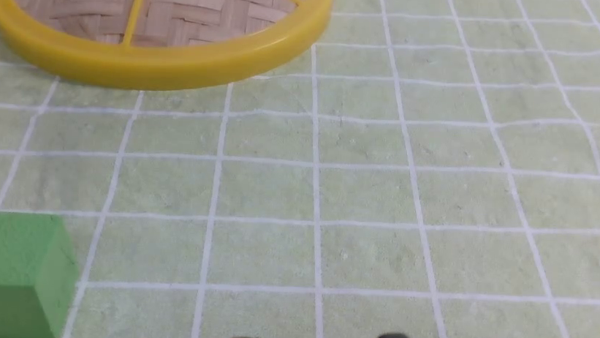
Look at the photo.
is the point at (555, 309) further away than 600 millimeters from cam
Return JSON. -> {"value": false}
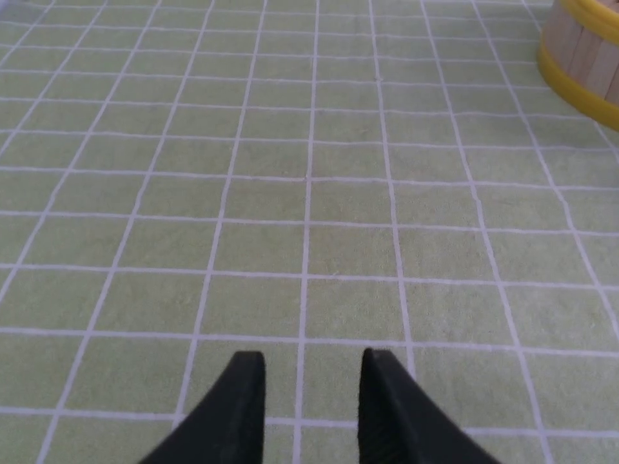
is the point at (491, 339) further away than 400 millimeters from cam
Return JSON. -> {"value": false}
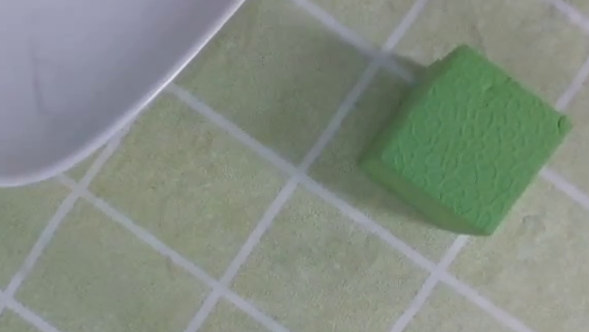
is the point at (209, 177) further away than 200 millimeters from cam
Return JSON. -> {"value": true}
